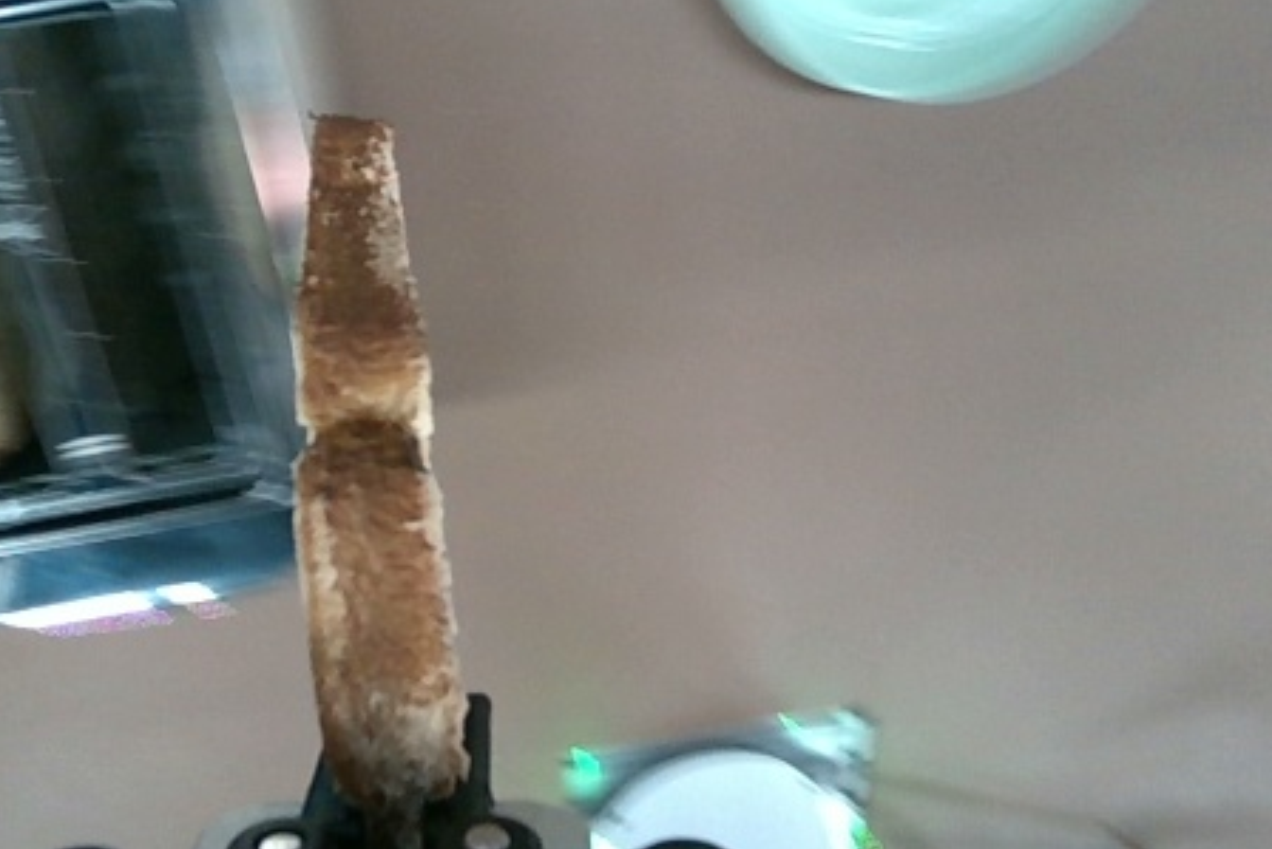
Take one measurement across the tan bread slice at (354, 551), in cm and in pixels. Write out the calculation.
True size ≈ 1.7 cm
Edges: (299, 558), (443, 542)
Apparent size = sqrt((443 - 299)^2 + (558 - 542)^2) = 145 px
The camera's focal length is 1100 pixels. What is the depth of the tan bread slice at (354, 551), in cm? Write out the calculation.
Depth = focal length * true size / apparent size = 1100 * 1.7 / 145 = 12.9 cm
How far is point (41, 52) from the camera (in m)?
0.28
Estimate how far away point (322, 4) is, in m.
0.45
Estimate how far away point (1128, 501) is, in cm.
63.1
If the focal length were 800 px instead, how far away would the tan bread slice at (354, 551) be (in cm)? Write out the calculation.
Depth = focal length * true size / apparent size = 800 * 1.7 / 145 = 9.4 cm
